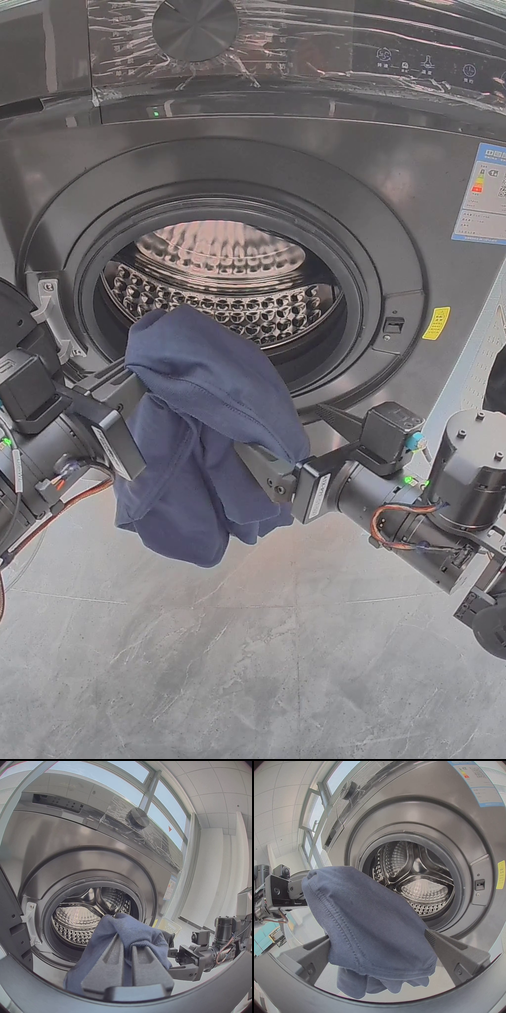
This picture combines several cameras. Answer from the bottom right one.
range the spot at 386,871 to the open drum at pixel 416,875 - 21 centimetres
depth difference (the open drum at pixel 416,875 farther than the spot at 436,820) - 36 centimetres
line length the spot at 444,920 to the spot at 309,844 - 338 centimetres
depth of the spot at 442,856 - 13 centimetres
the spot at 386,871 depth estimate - 59 centimetres
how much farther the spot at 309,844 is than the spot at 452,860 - 193 centimetres
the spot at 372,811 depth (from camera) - 16 centimetres
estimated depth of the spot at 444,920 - 18 centimetres
